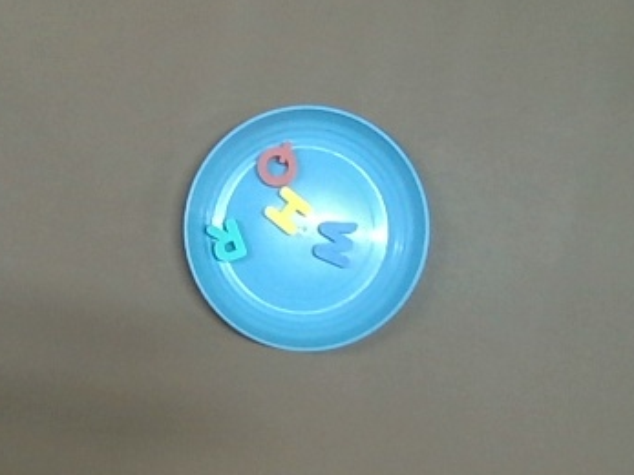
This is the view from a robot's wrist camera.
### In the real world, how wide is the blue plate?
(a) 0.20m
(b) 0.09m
a

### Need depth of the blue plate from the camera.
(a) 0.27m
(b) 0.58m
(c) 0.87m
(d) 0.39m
b

